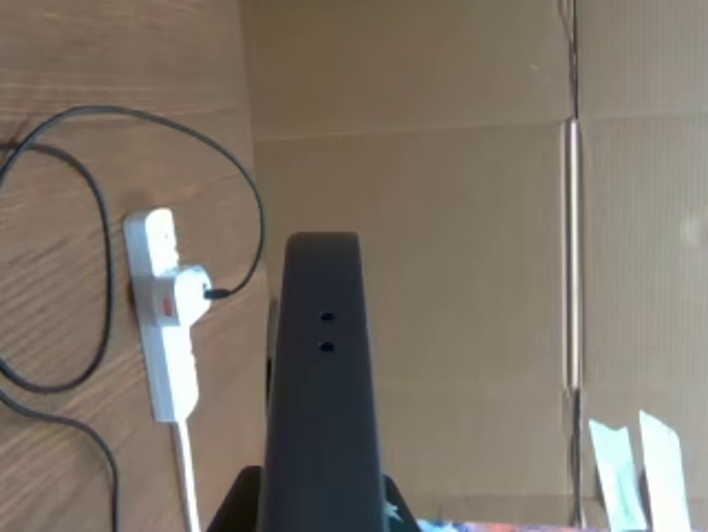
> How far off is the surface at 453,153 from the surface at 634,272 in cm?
Approximately 29.1 centimetres.
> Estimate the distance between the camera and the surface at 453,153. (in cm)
Approximately 97.1 centimetres.
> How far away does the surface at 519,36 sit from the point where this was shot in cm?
Approximately 92.2 centimetres.
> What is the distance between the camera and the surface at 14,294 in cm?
Approximately 48.5 centimetres.
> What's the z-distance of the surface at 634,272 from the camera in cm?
Approximately 97.7 centimetres.
